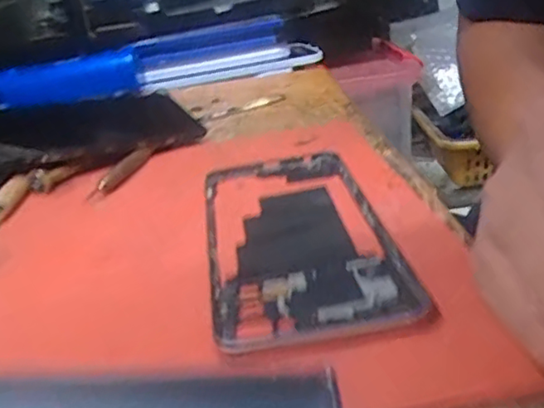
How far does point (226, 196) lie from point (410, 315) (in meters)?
0.140

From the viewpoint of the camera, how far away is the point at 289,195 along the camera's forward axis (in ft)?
1.010

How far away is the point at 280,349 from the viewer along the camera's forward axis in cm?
19.8

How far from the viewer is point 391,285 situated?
22.4 cm

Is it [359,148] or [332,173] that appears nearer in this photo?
[332,173]

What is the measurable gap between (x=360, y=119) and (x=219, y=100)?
13.1cm

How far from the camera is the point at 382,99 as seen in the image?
0.634 metres

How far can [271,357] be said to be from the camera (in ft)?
0.642

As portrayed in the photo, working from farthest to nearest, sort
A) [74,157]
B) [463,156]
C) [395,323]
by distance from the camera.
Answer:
[463,156] > [74,157] > [395,323]

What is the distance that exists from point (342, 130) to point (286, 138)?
0.131 ft

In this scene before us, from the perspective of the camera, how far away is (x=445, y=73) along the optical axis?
0.711 m

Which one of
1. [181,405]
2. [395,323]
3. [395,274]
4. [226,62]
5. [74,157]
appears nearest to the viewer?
[181,405]

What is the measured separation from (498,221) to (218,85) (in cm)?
40.0

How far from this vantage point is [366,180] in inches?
12.09

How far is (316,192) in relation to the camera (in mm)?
305

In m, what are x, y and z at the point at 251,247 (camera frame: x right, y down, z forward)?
(-0.009, 0.019, 0.268)

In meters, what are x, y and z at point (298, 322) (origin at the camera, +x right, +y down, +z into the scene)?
(0.009, 0.040, 0.213)

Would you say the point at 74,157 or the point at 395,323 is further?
the point at 74,157

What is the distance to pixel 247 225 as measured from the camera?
0.942 ft

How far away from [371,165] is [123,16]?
2.224 ft

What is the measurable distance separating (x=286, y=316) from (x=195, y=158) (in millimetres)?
179

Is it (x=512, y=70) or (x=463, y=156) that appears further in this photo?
(x=463, y=156)

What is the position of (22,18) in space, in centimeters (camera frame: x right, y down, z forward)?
(-32.1, -23.9, 79.6)
